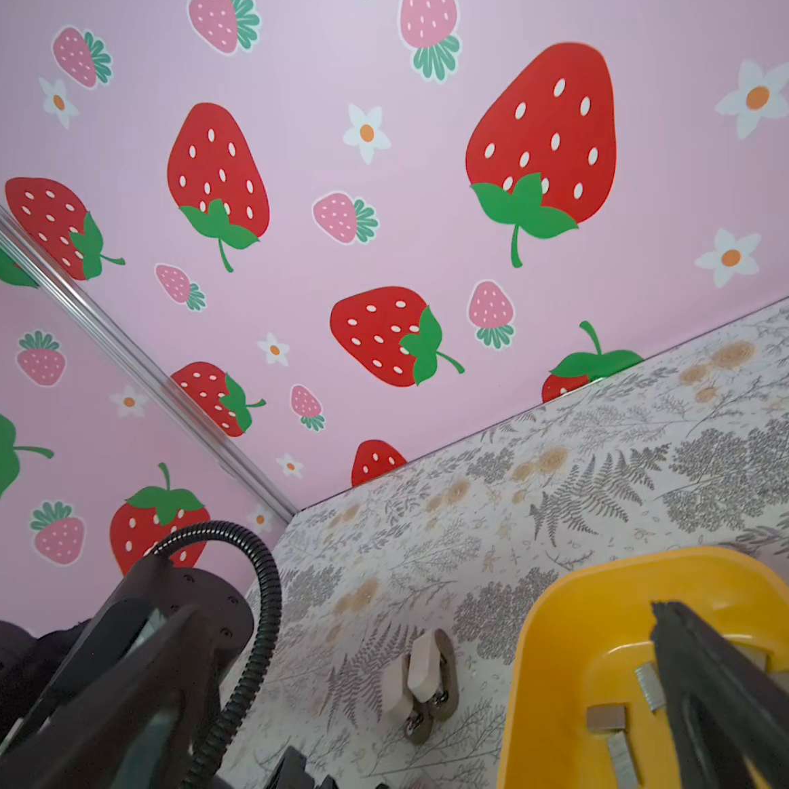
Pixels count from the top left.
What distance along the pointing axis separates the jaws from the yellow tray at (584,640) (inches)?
5.8 in.
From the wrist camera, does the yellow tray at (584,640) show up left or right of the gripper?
Right.
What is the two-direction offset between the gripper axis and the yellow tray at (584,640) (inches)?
Right: 4.4 in, down: 8.8 in.
